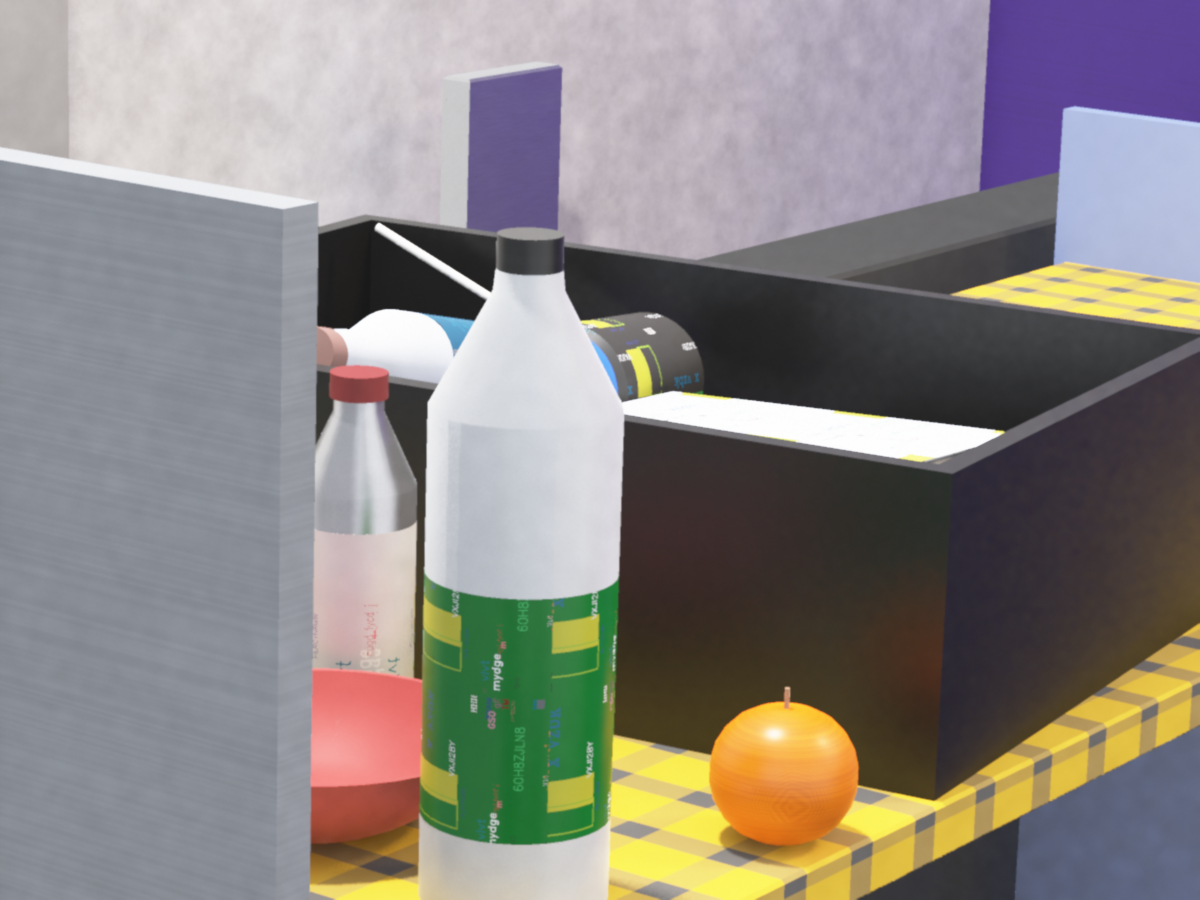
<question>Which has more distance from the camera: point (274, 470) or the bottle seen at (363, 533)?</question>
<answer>The bottle seen at (363, 533)</answer>
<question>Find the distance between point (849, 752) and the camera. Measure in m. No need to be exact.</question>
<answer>About 1.8 m</answer>
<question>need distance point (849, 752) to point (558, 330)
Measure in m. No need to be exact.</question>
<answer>About 0.3 m</answer>
